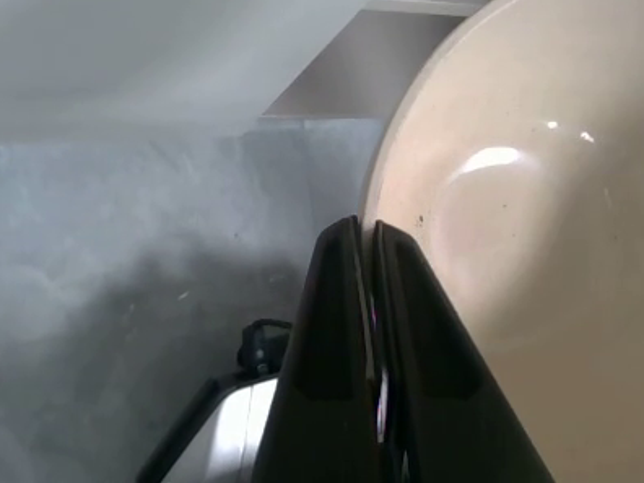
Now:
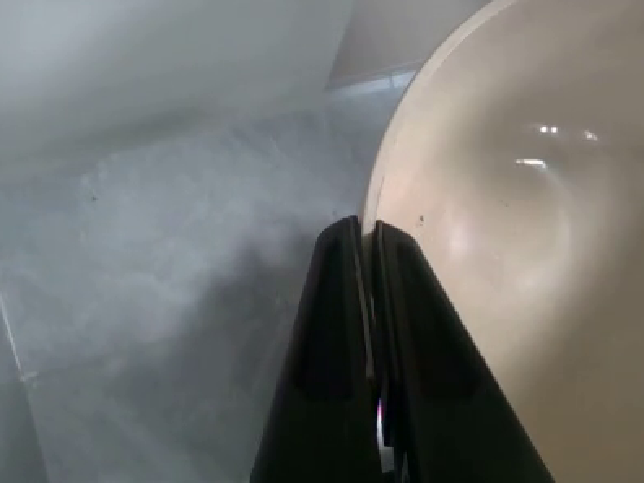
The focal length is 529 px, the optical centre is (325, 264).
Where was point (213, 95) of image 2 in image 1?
[156, 113]
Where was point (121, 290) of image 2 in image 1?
[3, 282]
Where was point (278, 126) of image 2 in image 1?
[195, 144]
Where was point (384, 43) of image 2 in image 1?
[309, 92]
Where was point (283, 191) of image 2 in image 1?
[191, 206]
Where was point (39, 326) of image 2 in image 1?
out of view
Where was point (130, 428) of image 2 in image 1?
out of view
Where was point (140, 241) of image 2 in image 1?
[34, 235]
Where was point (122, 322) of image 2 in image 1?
[0, 317]
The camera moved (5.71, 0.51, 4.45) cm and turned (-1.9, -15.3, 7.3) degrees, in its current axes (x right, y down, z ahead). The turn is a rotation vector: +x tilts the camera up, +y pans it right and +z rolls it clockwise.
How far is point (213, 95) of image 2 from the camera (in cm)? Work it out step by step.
Same point in image 1: (156, 113)
Lens distortion: small
Corrected for the turn = (156, 113) rotated by (1.9, 15.3, -7.3) degrees = (284, 115)
Shift in x = 284 − 213 = 71 px
Pixels from centre = 284 − 325 = -41 px
Depth = (focal length × move right − pixels from centre × move ahead) / shift = (529 × 5.71 − (-41) × 4.45) / 71 = (3020.59 − (-182.45)) / 71 = 3203.04 / 71 = 45.1 cm
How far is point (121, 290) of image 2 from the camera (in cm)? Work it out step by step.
Same point in image 1: (3, 282)
Lens distortion: small
Corrected for the turn = (3, 282) rotated by (1.9, 15.3, -7.3) degrees = (176, 291)
Shift in x = 176 − 121 = 55 px
Pixels from centre = 176 − 325 = -149 px
Depth = (focal length × move right − pixels from centre × move ahead) / shift = (529 × 5.71 − (-149) × 4.45) / 55 = (3020.59 − (-663.05)) / 55 = 3683.64 / 55 = 67.0 cm
